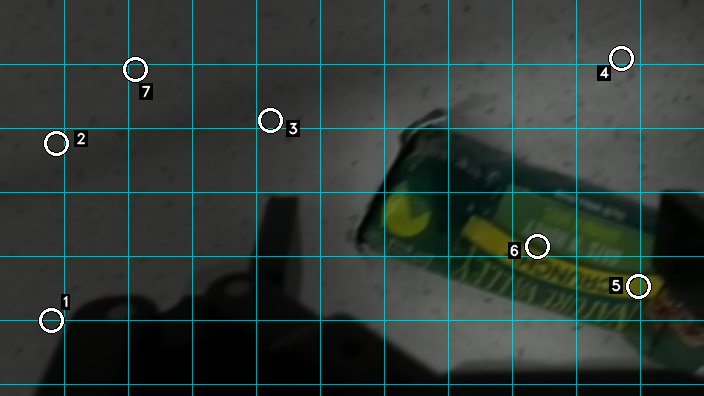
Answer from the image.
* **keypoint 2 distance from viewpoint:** 20.3 cm
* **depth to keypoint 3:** 20.3 cm
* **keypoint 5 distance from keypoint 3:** 12.4 cm
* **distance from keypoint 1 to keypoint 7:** 9.4 cm
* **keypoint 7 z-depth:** 19.5 cm
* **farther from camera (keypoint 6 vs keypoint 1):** keypoint 1
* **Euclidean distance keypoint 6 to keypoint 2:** 14.9 cm
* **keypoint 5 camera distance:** 20.5 cm
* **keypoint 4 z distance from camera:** 19.9 cm
